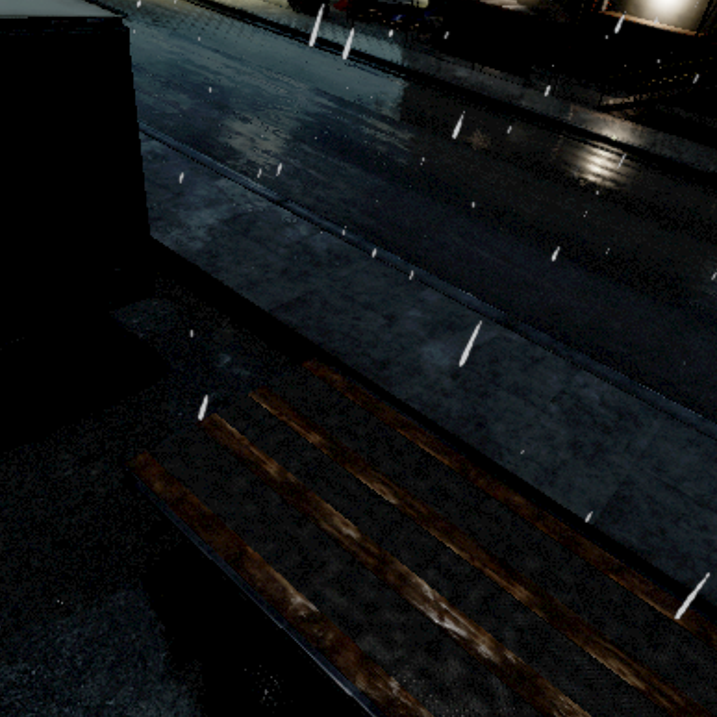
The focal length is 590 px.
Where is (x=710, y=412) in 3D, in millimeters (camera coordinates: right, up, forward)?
(5024, -770, 8246)

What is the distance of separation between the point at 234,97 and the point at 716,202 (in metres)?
13.3

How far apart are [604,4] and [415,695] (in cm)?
3075

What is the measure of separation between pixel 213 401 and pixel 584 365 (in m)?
5.08

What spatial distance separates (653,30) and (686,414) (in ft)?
74.7

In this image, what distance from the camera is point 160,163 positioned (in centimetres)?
1195

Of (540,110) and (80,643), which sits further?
(540,110)

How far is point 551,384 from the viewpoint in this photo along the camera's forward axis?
7.87 m

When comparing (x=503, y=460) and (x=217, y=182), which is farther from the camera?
(x=217, y=182)

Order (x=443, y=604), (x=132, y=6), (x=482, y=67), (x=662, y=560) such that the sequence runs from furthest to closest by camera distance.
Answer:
(x=132, y=6) → (x=482, y=67) → (x=662, y=560) → (x=443, y=604)

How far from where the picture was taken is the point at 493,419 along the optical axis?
7.17 meters

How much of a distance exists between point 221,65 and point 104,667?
1881 centimetres

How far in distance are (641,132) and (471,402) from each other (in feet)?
51.9

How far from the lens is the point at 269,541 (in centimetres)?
414

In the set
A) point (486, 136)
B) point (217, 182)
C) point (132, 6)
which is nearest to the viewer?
point (217, 182)

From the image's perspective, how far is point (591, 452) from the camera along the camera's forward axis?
691 cm

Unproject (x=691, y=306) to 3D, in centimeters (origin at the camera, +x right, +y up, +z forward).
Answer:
(611, 94, 1067)

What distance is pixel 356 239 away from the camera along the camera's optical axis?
410 inches

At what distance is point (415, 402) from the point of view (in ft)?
23.8

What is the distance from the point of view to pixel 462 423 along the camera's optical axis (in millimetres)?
7051

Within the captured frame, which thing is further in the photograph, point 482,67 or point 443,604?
point 482,67

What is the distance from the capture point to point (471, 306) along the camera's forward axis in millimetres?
9140

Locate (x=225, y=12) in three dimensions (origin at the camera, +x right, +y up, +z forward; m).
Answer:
(-5.60, 14.68, 25.91)
